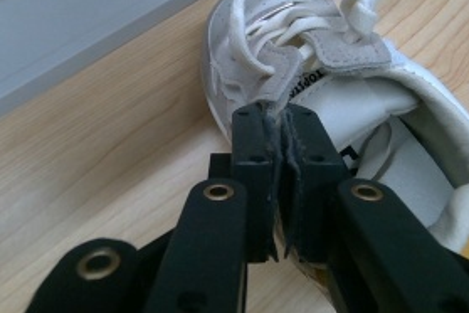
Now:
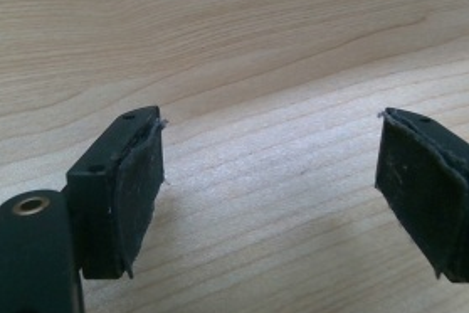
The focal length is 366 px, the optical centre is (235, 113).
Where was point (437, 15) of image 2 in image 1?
[190, 91]
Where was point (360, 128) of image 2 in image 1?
hidden
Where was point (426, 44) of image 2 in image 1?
[176, 132]
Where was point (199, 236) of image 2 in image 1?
out of view
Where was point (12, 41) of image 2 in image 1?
out of view
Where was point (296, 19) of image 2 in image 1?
[59, 144]
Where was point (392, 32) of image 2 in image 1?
[147, 128]
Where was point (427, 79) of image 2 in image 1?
[175, 174]
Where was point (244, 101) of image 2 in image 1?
[16, 255]
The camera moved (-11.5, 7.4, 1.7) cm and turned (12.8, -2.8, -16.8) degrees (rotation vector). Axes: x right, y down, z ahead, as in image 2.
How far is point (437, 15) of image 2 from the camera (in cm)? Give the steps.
In image 1: (190, 91)
Lens distortion: small
With the camera's turn undone = (190, 91) rotated by (-12.8, 2.8, 16.8) degrees = (204, 162)
Disparity in x = 204 - 437 = -233 px
Pixels from centre = 204 - 235 = -31 px
Depth = (focal length * move right - pixels from centre * move ahead) / disparity = (366 * (-11.5) - (-31) * 1.7) / (-233) = (-4209 - (-52.7)) / (-233) = -4156.3 / (-233) = 17.8 cm
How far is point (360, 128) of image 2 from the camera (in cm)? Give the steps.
In image 1: hidden, so can't triangulate
Depth by eye: about 13.6 cm
